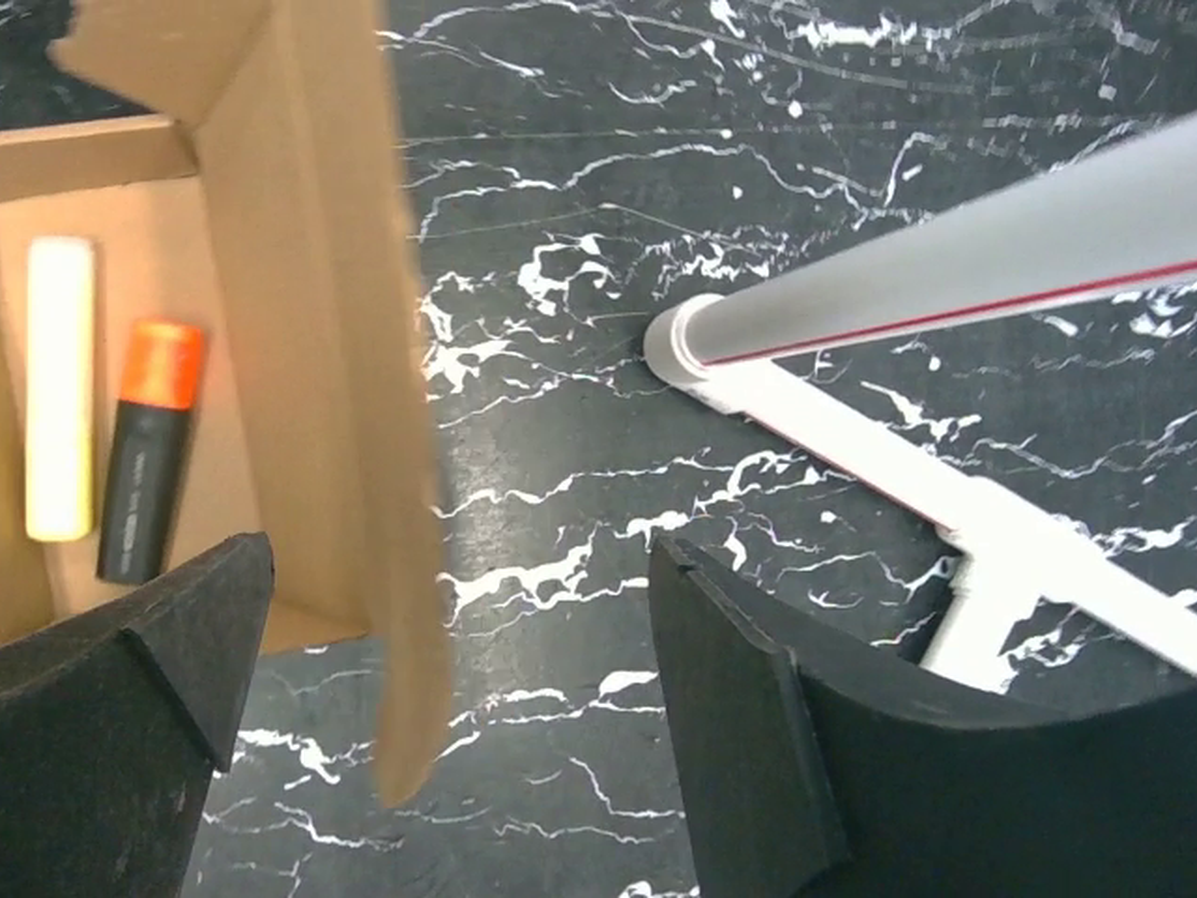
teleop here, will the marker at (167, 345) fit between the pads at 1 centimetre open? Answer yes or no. no
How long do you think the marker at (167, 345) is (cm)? 10.3 centimetres
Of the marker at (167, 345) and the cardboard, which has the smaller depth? the cardboard
